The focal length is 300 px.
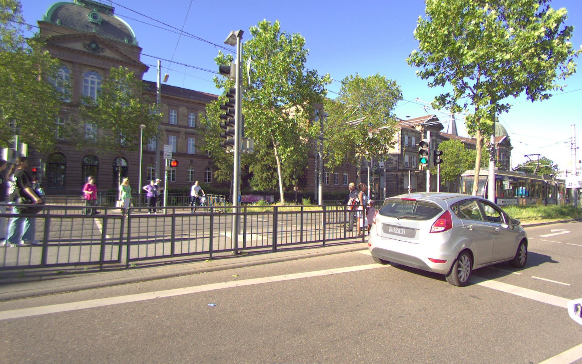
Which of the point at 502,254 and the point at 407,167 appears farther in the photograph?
the point at 407,167

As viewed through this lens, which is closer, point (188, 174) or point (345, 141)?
point (345, 141)

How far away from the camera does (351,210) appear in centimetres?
905

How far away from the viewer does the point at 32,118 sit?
19.6m

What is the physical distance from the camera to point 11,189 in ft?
18.7

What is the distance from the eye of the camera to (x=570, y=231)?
1264 cm

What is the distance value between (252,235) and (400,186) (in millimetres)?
60900

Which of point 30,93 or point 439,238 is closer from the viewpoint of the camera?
point 439,238

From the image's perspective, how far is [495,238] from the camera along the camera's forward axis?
5.51 metres

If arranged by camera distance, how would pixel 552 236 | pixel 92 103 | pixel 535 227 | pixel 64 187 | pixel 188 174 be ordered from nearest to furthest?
pixel 552 236 < pixel 535 227 < pixel 92 103 < pixel 64 187 < pixel 188 174

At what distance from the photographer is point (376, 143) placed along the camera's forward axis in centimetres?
4332

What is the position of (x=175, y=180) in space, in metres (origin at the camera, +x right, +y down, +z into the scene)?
(-19.78, -0.51, 50.15)

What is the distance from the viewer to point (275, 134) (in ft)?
68.0

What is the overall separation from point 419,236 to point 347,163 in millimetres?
50277

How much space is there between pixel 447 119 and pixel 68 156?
143 feet

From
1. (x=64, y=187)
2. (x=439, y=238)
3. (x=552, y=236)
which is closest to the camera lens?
(x=439, y=238)

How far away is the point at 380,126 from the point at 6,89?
33218 mm

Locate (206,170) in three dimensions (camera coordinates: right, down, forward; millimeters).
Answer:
(-15550, -2396, 53595)

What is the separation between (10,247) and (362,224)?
22.0 feet

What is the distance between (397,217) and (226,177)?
4543cm

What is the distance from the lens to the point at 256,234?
28.9 ft

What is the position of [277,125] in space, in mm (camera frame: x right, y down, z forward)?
(-1043, -3799, 19988)

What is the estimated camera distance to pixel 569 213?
22371 mm
